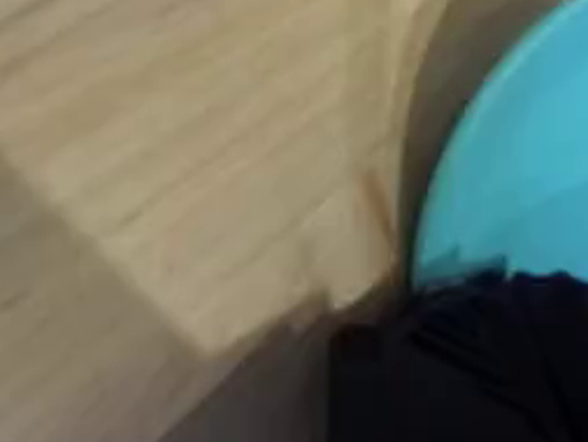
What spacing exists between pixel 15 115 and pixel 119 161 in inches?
0.71

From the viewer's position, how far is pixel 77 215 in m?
0.114

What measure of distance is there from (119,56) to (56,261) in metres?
0.029

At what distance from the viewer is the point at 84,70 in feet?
0.367

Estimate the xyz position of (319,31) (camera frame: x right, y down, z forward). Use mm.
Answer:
(5, -34, 151)

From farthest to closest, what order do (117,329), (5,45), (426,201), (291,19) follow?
1. (426,201)
2. (291,19)
3. (117,329)
4. (5,45)

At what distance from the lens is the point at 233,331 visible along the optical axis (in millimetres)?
145

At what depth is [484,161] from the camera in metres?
0.187

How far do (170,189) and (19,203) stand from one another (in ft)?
0.086

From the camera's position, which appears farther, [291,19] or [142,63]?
[291,19]

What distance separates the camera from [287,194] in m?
0.151

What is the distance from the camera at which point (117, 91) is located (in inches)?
4.59

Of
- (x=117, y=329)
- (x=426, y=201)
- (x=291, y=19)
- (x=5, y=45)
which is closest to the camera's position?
(x=5, y=45)

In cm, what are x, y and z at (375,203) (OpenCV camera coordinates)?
(1.7, -0.4, 17.4)

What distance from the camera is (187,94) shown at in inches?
5.01

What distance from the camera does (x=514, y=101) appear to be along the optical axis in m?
0.183

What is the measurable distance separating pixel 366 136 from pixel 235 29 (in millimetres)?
44

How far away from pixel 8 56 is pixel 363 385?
0.080 metres

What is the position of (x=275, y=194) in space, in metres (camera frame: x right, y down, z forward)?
(-0.003, -0.005, 0.148)

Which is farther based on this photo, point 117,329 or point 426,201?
point 426,201

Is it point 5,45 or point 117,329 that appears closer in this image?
point 5,45

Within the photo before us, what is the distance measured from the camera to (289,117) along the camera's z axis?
14.8 centimetres

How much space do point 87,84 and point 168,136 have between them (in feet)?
0.054
